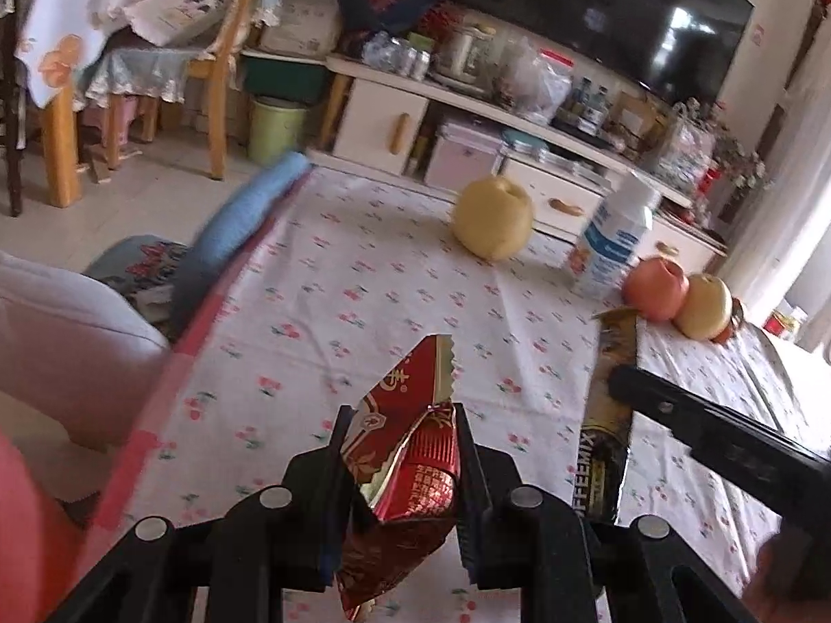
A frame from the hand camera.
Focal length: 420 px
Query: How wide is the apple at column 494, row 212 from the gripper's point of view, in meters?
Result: 0.075 m
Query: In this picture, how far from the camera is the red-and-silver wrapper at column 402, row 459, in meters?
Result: 0.087 m
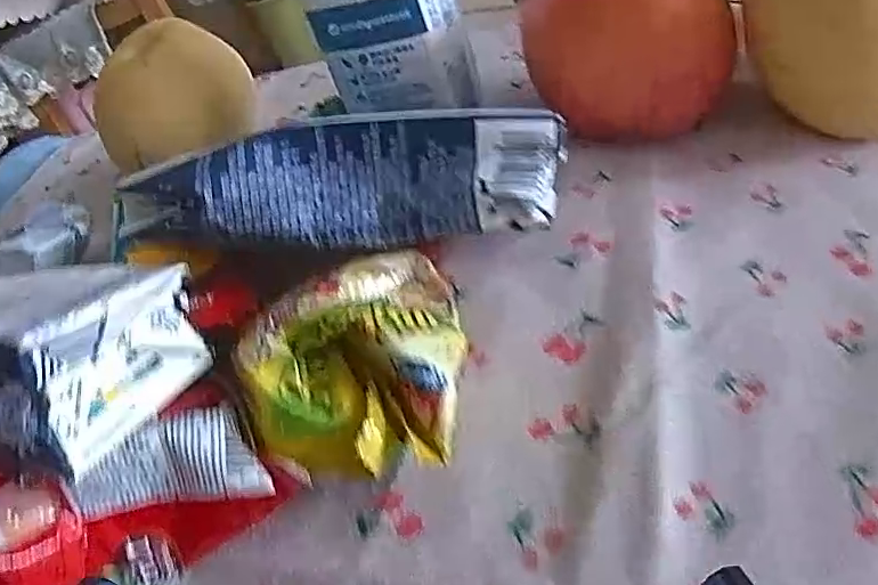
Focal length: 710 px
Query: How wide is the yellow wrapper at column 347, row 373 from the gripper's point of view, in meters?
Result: 0.054 m
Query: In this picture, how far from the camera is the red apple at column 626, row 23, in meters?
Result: 0.189 m
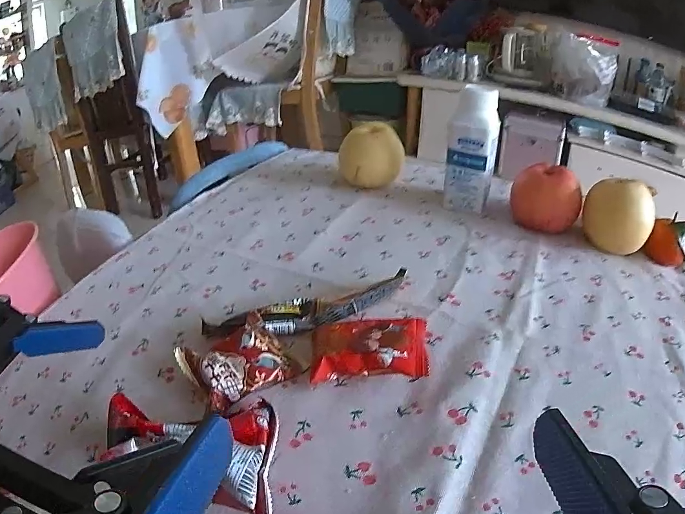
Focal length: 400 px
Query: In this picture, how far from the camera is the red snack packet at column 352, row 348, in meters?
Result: 0.236 m
